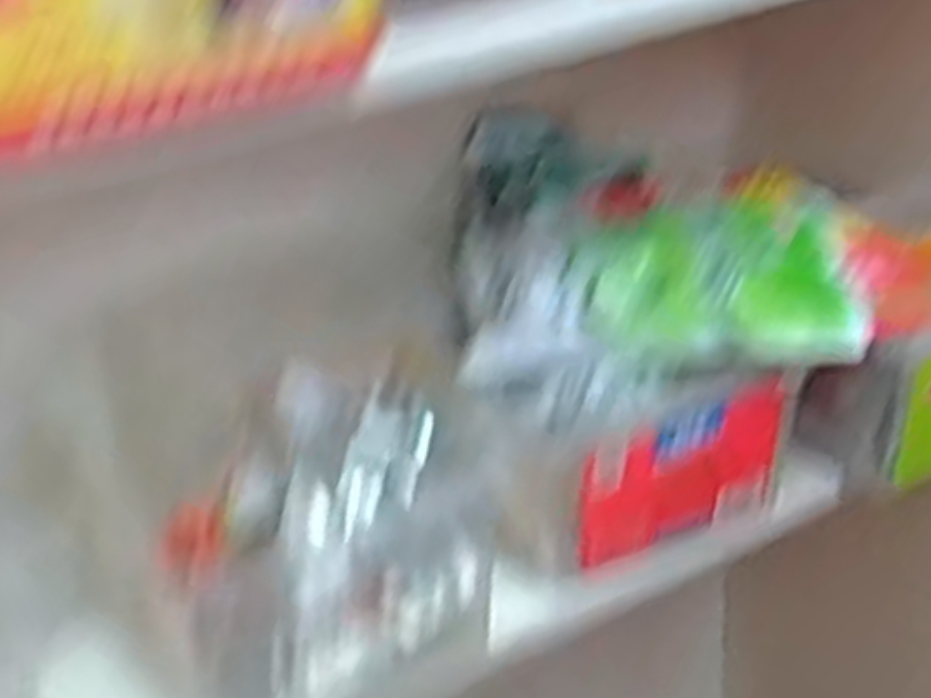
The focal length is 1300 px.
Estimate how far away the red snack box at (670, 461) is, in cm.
74.4
